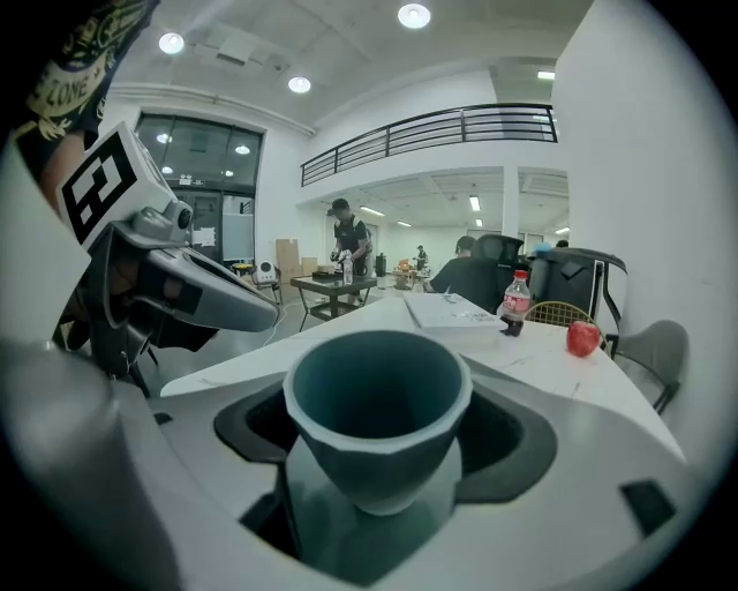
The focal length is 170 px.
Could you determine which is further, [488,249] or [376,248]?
[376,248]

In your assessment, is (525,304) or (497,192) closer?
(525,304)

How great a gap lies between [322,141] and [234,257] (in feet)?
13.508

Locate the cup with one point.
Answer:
(378, 421)

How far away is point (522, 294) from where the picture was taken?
33.3cm

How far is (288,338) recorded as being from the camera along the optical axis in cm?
33.4

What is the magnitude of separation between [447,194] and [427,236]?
1875mm

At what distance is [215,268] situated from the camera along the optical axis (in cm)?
12.2

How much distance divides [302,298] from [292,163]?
5.060 metres

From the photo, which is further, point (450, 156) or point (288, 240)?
point (288, 240)

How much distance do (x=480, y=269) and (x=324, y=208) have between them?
577.3 centimetres

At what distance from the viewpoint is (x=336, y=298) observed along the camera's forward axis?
133.8 cm

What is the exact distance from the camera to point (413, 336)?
9.7 centimetres

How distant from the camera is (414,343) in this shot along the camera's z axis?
0.096 meters

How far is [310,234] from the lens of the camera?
5.387 m

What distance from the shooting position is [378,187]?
3.824 m

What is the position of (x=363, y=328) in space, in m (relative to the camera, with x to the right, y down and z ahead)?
(-0.023, 0.084, 0.402)

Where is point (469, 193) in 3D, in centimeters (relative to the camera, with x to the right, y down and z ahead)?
(221.8, -227.9, 339.6)
